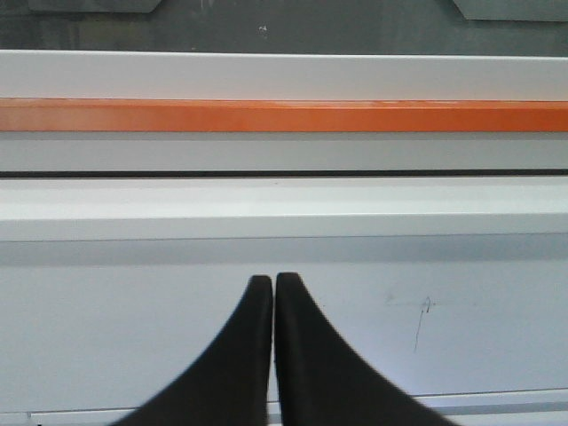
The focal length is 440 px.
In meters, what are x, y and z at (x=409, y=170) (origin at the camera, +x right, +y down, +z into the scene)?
(0.123, -0.020, 0.393)

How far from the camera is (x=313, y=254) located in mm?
364

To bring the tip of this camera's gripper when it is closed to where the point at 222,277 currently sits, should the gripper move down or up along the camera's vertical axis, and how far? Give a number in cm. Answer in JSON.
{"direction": "down", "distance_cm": 4.1}

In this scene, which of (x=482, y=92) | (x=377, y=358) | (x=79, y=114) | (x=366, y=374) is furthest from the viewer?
(x=377, y=358)

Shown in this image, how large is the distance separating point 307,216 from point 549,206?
201 mm

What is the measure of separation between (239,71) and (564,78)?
10.72 inches

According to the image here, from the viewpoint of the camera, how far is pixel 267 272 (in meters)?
0.366

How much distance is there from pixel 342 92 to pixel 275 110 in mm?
61

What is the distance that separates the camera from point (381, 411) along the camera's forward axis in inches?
2.35

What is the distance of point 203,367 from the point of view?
73 mm

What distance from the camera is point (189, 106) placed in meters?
0.336

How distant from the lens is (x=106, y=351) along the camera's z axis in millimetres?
385

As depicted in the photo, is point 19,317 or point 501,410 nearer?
point 19,317

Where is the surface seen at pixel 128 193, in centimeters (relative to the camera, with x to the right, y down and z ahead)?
(-11.6, 0.1, 35.2)

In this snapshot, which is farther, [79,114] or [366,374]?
[79,114]

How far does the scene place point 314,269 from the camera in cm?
36.9

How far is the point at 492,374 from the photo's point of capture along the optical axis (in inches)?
16.92

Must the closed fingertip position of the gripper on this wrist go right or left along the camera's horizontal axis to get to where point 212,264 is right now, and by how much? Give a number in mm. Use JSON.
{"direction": "left", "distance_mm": 50}

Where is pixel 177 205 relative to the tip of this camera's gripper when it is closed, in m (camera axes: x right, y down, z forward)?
(-0.074, -0.020, 0.220)

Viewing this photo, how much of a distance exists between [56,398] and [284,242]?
10.25 inches

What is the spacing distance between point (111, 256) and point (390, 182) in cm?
24.0

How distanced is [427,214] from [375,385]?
0.978ft

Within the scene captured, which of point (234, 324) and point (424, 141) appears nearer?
point (234, 324)

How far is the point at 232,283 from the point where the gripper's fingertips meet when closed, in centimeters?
25.4

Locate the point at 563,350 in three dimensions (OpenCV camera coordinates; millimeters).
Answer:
(283, 154, 426)

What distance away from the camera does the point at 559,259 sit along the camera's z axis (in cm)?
38.6

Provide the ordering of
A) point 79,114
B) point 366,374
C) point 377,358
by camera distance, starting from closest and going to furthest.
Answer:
point 366,374 < point 79,114 < point 377,358
